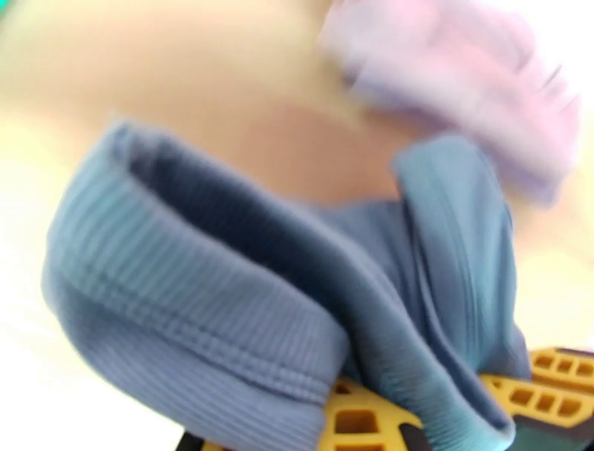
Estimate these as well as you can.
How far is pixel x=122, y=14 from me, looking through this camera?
131 mm.
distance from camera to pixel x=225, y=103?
154 mm.
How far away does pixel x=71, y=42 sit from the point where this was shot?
122 mm.
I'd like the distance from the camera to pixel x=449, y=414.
65 mm.
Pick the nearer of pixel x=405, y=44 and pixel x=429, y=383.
Pixel x=429, y=383.
